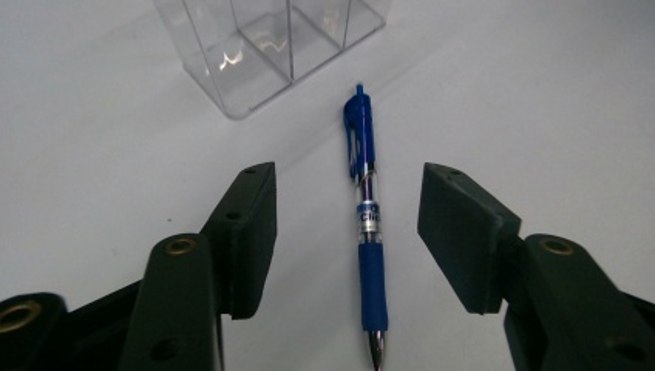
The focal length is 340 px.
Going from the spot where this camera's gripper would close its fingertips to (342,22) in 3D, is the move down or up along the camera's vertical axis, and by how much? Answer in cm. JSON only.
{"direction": "up", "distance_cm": 9.5}

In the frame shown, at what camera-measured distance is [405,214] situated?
0.576 feet

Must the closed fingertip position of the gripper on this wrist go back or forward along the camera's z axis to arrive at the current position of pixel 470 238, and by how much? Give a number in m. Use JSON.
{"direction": "back", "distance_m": 0.027}

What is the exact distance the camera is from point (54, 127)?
18.7 cm

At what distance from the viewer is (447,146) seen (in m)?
0.19

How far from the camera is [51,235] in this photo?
0.536ft

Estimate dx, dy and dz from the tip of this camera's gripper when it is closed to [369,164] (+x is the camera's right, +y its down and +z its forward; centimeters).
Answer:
(1.2, -1.3, 6.5)

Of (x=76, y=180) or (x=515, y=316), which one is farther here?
(x=76, y=180)

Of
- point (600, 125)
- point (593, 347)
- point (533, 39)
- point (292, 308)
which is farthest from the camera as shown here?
point (533, 39)

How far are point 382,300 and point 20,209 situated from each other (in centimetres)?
18.5

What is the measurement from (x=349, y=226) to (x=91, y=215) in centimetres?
13.1

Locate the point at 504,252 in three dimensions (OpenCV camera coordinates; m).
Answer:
(0.040, 0.015, 0.076)

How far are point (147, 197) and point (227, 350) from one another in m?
0.09

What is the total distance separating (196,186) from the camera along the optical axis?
0.18 m

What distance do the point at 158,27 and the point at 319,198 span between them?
160 mm

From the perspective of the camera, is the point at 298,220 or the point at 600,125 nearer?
the point at 298,220

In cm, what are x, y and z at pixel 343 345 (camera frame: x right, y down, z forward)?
(0.7, 7.2, 15.0)

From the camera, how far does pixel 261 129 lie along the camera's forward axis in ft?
0.63

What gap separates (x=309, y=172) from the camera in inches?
7.19

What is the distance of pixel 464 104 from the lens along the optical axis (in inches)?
8.07

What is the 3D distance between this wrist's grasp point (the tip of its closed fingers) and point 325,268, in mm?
65

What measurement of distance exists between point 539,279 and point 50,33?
288 millimetres

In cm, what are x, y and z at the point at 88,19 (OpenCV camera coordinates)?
(-15.7, -10.9, 21.9)

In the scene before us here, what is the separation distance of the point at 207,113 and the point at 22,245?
0.11 meters

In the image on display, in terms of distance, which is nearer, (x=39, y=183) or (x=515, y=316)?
(x=515, y=316)

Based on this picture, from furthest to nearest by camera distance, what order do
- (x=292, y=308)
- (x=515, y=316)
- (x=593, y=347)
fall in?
(x=292, y=308), (x=515, y=316), (x=593, y=347)

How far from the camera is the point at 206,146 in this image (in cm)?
18.6
